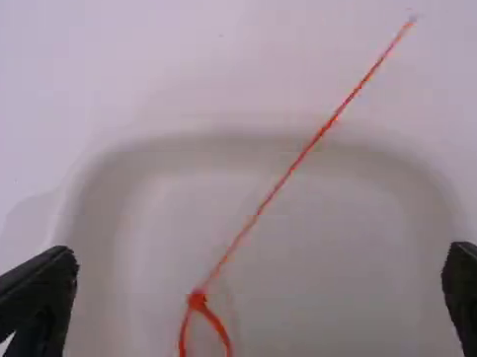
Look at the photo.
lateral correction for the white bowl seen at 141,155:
left
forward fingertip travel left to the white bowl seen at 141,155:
10 centimetres
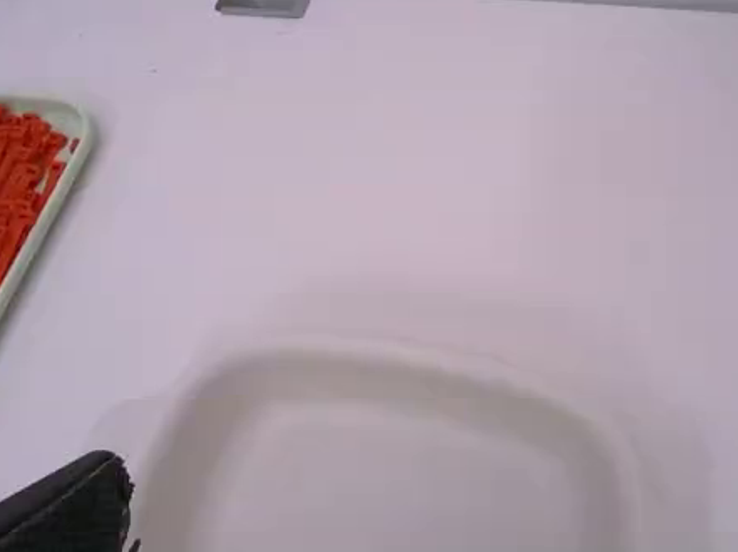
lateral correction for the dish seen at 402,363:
left
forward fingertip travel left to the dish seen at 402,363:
15 centimetres
